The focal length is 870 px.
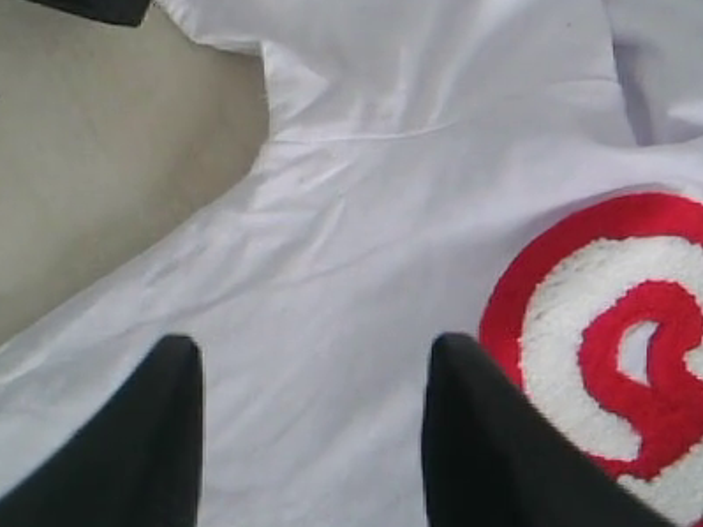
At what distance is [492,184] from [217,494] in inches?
4.71

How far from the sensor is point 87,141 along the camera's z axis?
29.1 centimetres

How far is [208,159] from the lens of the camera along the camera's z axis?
0.938 ft

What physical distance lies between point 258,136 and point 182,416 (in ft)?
0.650

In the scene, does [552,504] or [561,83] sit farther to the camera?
[561,83]

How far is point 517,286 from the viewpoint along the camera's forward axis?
0.251 m

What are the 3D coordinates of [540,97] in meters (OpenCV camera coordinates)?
(0.055, -0.048, 0.251)

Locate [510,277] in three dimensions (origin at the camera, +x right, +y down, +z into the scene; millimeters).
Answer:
(45, 4, 252)

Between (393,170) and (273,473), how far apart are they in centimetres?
9.5

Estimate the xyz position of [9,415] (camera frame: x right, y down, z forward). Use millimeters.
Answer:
(-103, 45, 267)

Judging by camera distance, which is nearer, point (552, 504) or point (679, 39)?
point (552, 504)

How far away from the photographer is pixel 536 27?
25.6cm

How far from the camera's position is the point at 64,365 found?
267mm

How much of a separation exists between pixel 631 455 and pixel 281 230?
11.9 centimetres

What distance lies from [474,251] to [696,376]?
7.1 centimetres

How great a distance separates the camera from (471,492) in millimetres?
95

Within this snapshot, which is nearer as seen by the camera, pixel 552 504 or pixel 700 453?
pixel 552 504

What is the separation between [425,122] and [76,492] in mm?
197

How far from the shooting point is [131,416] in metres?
0.093

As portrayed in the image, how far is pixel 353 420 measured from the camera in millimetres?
258

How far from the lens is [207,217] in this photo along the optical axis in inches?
10.60
